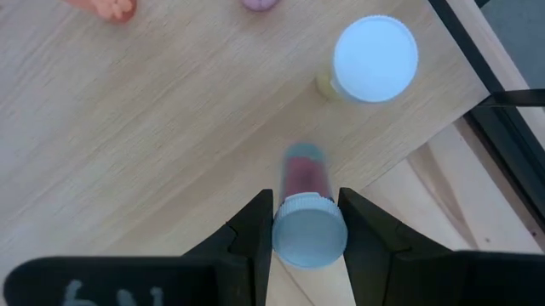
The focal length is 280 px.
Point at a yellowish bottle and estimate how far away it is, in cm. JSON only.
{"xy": [371, 62], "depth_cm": 8.4}
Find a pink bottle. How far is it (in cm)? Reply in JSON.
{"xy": [304, 212], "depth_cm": 8.8}
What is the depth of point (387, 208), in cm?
20.5
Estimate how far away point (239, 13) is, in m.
0.139
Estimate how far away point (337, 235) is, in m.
0.088
